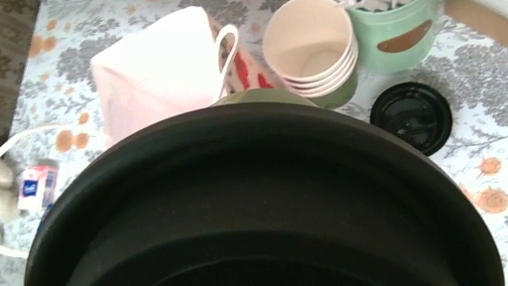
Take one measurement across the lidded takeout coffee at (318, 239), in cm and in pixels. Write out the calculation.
Actual span ≈ 7.5 cm
Opposite edges: (34, 239), (492, 239)
Span in pixels = 492 - 34 = 458 px
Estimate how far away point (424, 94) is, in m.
0.44
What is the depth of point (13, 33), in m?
0.79
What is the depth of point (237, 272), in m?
0.06
